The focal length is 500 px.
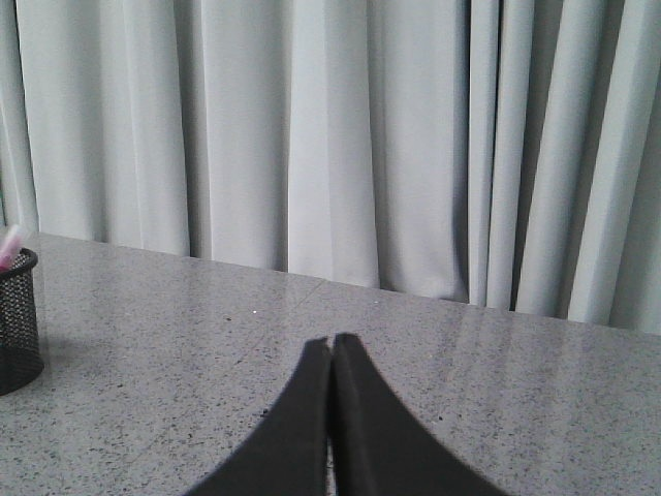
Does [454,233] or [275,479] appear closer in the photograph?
[275,479]

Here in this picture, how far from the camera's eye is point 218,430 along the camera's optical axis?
35.7 cm

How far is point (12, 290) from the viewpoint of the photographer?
0.384m

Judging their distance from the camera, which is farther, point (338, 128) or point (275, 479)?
point (338, 128)

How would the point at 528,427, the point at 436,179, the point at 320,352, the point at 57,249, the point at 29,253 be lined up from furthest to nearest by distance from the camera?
the point at 57,249, the point at 436,179, the point at 29,253, the point at 528,427, the point at 320,352

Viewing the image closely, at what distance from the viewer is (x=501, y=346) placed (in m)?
0.514

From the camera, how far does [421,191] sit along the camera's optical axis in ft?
2.135

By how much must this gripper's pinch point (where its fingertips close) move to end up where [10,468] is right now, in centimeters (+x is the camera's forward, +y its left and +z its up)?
(19.3, 19.9, -11.0)

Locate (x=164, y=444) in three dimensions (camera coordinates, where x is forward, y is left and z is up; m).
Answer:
(0.341, 0.113, -0.139)

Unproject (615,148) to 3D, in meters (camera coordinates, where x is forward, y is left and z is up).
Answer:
(0.545, -0.300, 0.095)

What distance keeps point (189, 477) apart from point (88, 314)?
11.08 inches

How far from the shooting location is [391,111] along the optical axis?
2.102 feet

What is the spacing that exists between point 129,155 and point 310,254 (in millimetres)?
320

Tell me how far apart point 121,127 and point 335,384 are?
2.527 feet

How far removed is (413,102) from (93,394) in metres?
0.466

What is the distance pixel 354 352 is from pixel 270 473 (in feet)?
0.130

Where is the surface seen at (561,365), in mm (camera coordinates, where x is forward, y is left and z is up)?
(484, -215, -121)

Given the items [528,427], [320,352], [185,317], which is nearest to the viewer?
[320,352]

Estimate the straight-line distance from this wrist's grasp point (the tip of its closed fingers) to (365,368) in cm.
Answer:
2.4

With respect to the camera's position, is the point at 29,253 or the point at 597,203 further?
the point at 597,203

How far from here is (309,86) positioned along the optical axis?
2.068 ft

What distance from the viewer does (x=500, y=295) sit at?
62.0cm

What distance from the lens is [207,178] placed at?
72.9 centimetres

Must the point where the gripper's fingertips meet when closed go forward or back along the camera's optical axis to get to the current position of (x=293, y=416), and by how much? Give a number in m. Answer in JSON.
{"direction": "back", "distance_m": 0.038}

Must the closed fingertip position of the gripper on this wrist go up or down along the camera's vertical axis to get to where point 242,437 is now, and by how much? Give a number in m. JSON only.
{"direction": "down", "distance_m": 0.106}

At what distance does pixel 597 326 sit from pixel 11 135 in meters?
0.858

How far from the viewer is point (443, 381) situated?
0.442m
